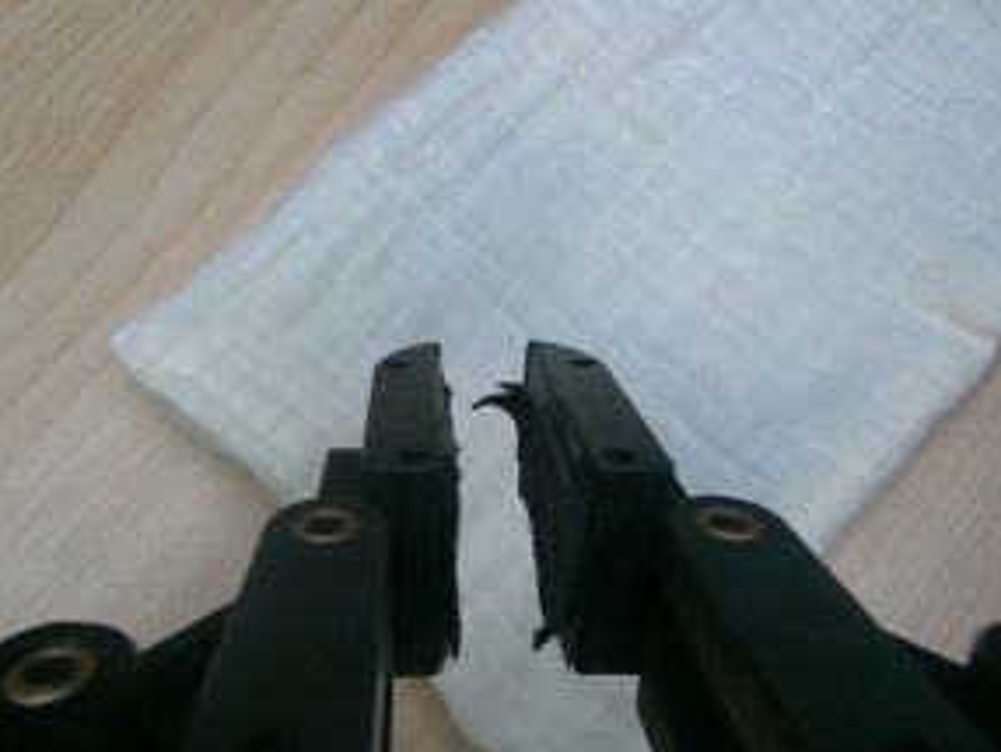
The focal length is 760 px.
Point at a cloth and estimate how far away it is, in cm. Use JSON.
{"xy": [754, 194], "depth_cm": 18.8}
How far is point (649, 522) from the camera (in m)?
0.080
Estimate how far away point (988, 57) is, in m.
0.205
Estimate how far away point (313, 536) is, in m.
0.073
